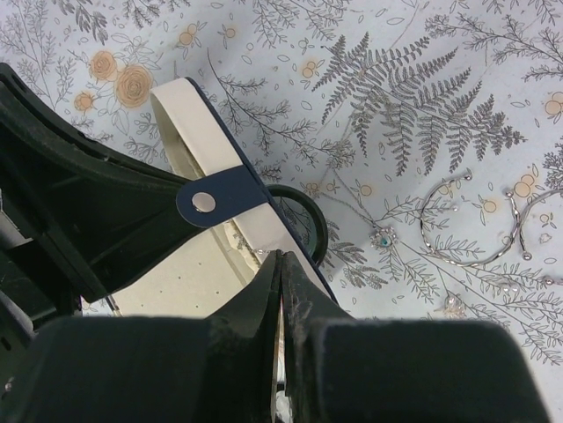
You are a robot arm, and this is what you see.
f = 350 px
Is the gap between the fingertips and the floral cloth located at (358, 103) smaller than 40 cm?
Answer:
yep
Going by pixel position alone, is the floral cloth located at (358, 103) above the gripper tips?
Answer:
yep
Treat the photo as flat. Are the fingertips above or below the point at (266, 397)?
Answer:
above
